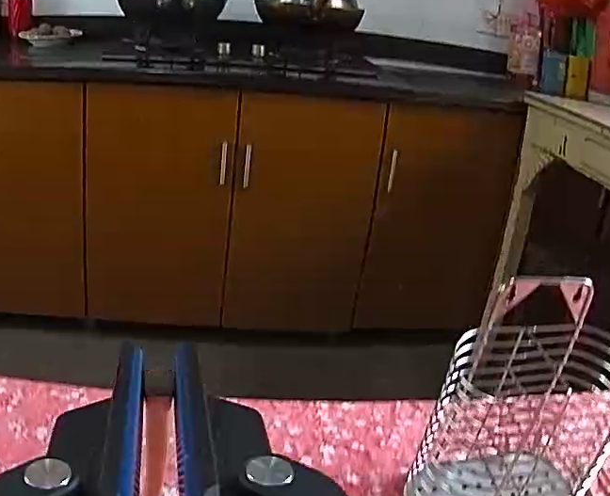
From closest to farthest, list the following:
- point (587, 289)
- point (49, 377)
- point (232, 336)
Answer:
1. point (587, 289)
2. point (49, 377)
3. point (232, 336)

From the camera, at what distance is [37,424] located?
1.281ft

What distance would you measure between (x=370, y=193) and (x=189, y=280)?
52.9cm

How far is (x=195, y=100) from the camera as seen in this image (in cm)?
132.9

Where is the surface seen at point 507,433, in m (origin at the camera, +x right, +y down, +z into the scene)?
(0.181, 0.157, 0.464)

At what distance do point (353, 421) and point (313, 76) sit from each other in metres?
1.083

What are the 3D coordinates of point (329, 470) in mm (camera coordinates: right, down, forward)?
(24, 163, 409)

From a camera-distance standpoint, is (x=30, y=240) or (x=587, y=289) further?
(x=30, y=240)

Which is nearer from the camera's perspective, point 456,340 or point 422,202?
point 422,202

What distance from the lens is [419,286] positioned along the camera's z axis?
1.665 meters

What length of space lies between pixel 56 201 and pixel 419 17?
53.32 inches

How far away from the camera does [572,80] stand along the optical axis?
6.058 feet

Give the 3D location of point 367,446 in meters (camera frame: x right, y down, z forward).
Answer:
(0.055, 0.155, 0.439)

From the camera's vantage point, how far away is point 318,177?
146.6cm

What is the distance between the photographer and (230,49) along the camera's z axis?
1.499m

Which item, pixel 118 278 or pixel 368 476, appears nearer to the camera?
pixel 368 476

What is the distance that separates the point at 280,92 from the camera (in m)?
1.360

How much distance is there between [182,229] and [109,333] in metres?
0.387

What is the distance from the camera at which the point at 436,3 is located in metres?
1.888

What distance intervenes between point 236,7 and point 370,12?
457 mm

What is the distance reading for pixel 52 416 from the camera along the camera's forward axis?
0.403 metres

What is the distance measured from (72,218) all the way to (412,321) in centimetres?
101.4

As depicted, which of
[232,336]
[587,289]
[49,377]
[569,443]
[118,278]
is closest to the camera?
[587,289]
